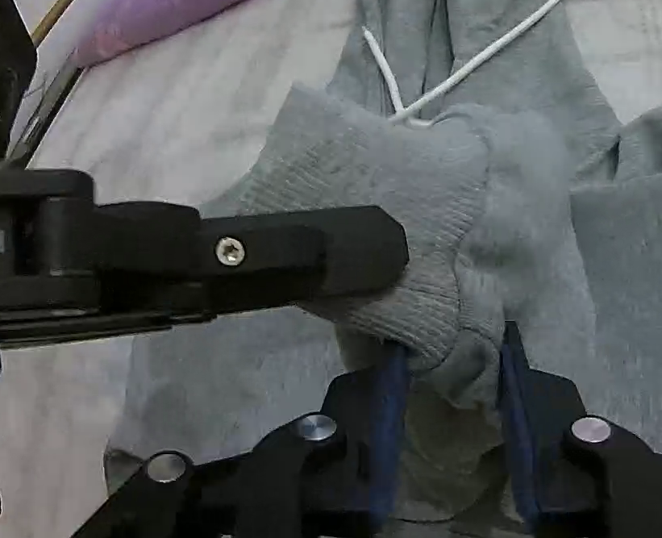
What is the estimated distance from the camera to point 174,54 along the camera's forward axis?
0.591 meters

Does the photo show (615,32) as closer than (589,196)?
No

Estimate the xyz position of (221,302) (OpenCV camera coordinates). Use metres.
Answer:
(-0.021, 0.006, 0.092)

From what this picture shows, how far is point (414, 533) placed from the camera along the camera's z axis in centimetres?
17.7

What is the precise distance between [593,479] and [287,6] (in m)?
0.493

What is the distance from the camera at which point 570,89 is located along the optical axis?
0.744 feet

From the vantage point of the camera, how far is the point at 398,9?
332 mm

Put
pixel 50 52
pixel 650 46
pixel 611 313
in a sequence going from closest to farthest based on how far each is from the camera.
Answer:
1. pixel 611 313
2. pixel 650 46
3. pixel 50 52

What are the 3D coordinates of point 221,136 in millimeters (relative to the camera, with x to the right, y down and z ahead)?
(-95, -107, 401)

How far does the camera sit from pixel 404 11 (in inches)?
12.92

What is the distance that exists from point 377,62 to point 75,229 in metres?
0.295

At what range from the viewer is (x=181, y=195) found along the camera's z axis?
39.8cm

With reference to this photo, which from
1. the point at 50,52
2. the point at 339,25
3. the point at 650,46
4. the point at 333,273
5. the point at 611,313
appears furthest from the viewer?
the point at 50,52

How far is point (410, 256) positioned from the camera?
0.362 feet

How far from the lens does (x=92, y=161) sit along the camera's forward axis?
1.958 feet

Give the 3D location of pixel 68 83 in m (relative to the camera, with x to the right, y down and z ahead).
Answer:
(-0.957, -0.591, 1.474)

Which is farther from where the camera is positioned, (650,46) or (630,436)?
(650,46)

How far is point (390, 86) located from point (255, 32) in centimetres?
23.4

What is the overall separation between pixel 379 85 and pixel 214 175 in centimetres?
14.8

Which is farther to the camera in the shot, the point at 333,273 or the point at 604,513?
the point at 333,273

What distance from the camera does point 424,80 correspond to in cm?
29.8

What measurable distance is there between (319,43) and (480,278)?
329mm

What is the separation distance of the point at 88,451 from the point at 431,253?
0.353 meters
